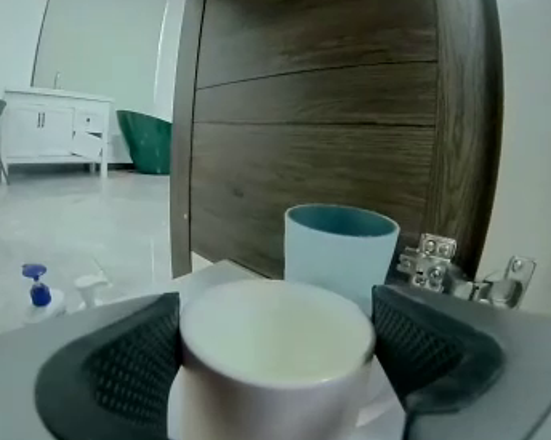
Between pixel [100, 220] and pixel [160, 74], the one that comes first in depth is pixel [100, 220].
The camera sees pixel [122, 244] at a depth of 86.2 cm.
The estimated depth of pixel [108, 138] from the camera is 238.6 cm.
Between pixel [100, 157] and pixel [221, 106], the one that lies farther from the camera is pixel [100, 157].
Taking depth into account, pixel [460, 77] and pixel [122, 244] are 105.5 cm apart.
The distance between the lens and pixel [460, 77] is 14.0 cm.
